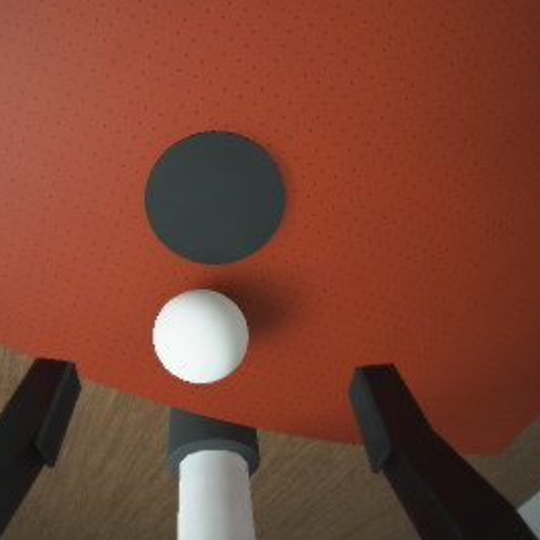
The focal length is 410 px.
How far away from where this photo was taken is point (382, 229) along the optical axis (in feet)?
0.907

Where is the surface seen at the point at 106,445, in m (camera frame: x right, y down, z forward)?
(-0.741, 0.860, 1.705)

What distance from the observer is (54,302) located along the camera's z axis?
0.268 metres

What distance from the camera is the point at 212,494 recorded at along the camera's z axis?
0.996ft

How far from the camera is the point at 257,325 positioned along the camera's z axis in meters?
0.301

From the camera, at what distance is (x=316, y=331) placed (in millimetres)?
313

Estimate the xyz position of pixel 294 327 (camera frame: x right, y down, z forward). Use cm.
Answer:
(1.9, 4.4, 30.8)

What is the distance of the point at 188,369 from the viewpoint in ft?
0.770

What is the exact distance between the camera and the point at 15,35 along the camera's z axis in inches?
6.84

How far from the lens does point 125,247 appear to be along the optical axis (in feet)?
0.834
